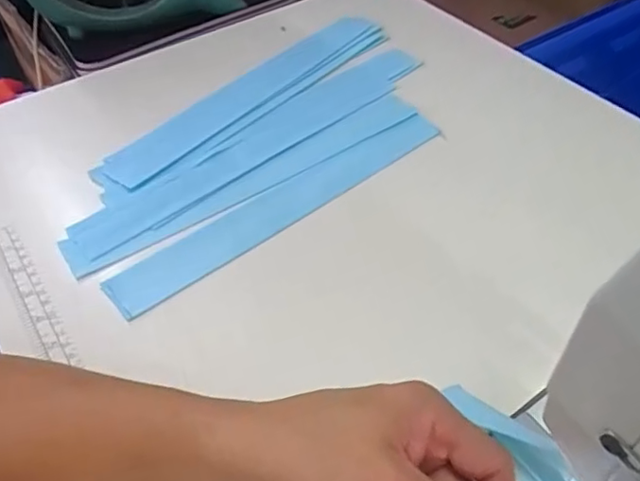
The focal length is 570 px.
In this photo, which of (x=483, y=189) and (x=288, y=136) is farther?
(x=288, y=136)

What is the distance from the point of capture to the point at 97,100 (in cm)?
58.1

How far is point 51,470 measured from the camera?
0.268 m

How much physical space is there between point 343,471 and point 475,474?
2.47 inches

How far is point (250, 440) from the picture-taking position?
0.852 ft

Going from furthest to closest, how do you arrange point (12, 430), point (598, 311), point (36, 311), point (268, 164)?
1. point (268, 164)
2. point (36, 311)
3. point (12, 430)
4. point (598, 311)

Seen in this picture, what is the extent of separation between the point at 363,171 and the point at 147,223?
17.7 cm

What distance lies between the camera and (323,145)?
1.620ft

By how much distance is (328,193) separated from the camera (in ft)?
1.500

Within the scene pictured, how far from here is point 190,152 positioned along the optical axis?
481mm

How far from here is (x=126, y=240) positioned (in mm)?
427

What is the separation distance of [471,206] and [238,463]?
26.7cm

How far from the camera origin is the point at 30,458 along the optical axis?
10.53 inches

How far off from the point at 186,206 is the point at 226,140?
0.077 meters

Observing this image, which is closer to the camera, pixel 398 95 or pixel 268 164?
pixel 268 164

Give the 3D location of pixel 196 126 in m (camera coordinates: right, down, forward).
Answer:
(-0.109, -0.100, 0.504)

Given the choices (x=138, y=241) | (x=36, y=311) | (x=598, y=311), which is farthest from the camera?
(x=138, y=241)

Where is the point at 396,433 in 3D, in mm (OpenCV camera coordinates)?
(33, 84, 250)

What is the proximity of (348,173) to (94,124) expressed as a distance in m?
0.290

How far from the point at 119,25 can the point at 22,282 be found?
0.373m

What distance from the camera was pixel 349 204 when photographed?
45.2cm

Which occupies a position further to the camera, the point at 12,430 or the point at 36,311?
the point at 36,311

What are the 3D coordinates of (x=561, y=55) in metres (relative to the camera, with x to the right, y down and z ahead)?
(0.387, -0.297, 0.921)
